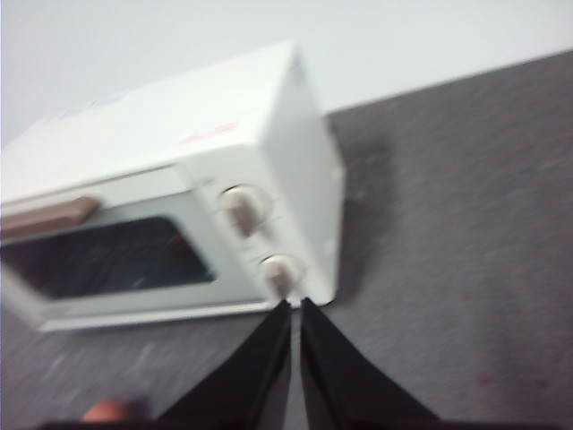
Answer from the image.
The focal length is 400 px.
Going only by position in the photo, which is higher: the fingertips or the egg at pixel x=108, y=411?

The fingertips.

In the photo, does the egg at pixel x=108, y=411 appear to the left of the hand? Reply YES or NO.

YES.

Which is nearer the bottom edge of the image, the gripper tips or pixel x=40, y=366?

Pixel x=40, y=366.

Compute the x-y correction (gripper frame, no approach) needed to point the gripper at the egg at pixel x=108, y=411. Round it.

Left by 0.16 m, down by 0.22 m.

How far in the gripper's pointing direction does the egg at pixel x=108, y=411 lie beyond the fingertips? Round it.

~0.16 m.

